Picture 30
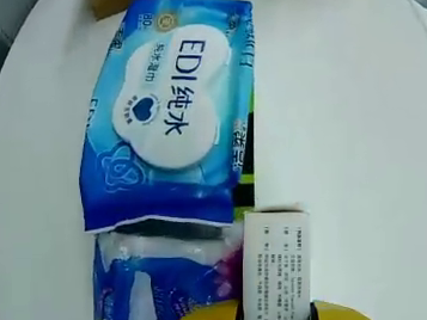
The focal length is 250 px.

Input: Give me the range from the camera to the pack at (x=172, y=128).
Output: 15.4 centimeters
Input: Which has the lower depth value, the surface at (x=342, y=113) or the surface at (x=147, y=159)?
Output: The surface at (x=147, y=159)
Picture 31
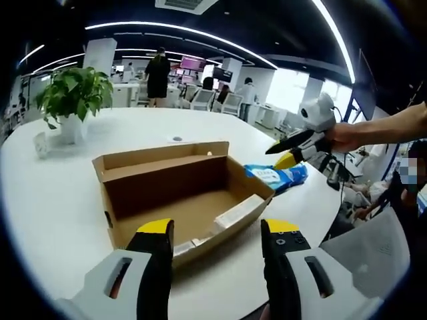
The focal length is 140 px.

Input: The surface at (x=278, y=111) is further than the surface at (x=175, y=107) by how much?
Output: 157.6 centimeters
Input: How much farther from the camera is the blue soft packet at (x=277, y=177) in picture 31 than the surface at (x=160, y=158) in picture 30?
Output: 28.8 centimeters
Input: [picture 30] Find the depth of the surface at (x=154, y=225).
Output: 13.5 centimeters
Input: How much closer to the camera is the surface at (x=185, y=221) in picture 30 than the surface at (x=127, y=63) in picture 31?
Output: 391.8 centimeters
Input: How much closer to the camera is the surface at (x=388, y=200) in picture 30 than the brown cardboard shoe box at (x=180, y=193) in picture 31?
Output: 14.1 centimeters
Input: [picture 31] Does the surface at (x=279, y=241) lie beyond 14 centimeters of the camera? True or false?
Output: False
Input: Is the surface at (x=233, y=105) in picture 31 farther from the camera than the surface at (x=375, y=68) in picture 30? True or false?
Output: True
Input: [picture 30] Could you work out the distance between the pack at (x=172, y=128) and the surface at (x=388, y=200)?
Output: 16.7 centimeters
